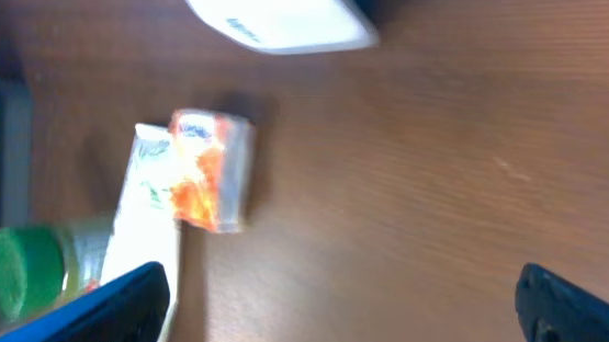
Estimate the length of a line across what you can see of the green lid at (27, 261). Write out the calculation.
True size ≈ 6.4 cm
Endpoints: (27, 228), (27, 316)
Size in pixels = 316 - 228 = 88 px
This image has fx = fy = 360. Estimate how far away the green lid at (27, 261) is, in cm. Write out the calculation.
Distance from the camera = focal length × true size / size in pixels = 360 × 6.4 / 88 = 26.2 cm
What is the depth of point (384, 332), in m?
0.200
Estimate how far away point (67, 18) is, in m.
0.390
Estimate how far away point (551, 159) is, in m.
0.156
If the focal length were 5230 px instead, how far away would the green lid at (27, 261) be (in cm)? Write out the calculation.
Distance from the camera = focal length × true size / size in pixels = 5230 × 6.4 / 88 = 380.4 cm
